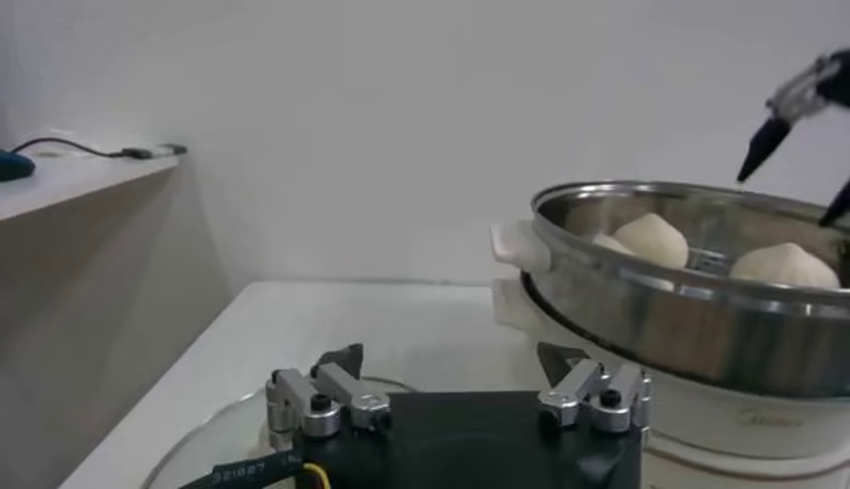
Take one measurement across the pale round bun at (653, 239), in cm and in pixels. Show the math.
Actual size ≈ 6.6 cm
Opposite edges: (629, 222), (685, 263)
Apparent size = √((685 - 629)² + (263 - 222)²) = 69 px
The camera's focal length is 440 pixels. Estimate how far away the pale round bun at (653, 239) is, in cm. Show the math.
Distance = focal length × actual size / apparent size = 440 × 6.6 / 69 = 42.1 cm
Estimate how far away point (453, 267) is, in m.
0.73
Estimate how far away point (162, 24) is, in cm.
60.9
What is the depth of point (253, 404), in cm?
45.6
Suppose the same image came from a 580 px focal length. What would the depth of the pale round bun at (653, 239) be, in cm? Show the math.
Distance = focal length × actual size / apparent size = 580 × 6.6 / 69 = 55.5 cm
